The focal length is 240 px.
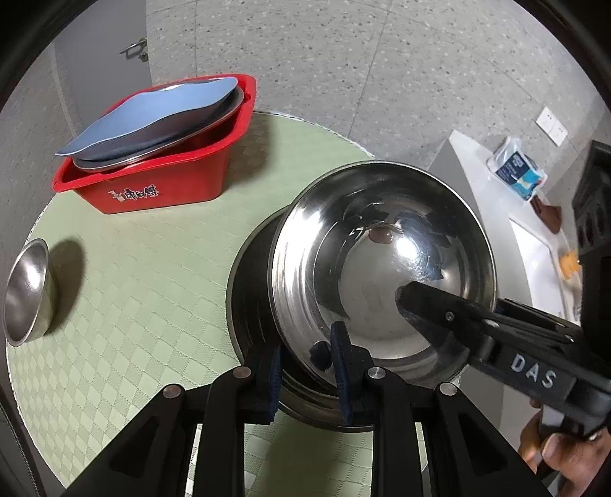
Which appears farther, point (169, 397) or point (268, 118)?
point (268, 118)

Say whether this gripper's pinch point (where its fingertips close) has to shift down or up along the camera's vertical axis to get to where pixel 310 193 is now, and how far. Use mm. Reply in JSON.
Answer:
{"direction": "up", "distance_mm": 78}

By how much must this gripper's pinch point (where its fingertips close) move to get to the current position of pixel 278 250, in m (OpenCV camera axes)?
(-0.016, -0.044, 0.009)

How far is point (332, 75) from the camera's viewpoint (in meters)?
0.61

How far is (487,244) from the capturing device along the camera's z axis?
137mm

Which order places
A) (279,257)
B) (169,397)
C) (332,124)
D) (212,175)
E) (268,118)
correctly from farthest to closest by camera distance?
(332,124), (268,118), (212,175), (279,257), (169,397)

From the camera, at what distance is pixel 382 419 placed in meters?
0.06

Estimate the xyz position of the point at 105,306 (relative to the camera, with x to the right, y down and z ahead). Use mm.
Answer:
(-197, 39, 172)

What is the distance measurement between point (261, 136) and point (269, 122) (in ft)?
0.14

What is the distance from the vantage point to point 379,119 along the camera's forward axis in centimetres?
71.9

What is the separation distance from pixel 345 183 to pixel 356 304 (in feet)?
0.28

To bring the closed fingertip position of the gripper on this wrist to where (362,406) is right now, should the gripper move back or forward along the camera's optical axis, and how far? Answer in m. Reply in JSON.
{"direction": "back", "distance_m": 0.063}

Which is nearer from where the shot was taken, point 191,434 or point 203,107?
point 191,434

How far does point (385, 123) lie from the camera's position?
2.383ft

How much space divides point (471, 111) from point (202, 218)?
902 mm

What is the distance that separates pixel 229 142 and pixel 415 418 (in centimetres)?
21.8

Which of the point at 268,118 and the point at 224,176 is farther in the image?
the point at 268,118

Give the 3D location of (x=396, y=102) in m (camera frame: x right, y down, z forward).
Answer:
(0.301, -0.556, 0.641)

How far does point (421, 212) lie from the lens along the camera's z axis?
157mm

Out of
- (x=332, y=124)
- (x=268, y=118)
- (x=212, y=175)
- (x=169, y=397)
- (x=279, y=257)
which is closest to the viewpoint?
(x=169, y=397)

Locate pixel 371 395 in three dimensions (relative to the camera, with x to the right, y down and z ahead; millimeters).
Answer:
(22, 44, 72)

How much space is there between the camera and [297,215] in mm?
142

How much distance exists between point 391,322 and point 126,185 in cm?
26.9

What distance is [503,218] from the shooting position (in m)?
0.51

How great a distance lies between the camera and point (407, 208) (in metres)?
0.16

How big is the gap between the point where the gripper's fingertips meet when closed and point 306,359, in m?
0.02

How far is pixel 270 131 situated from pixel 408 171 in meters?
0.25
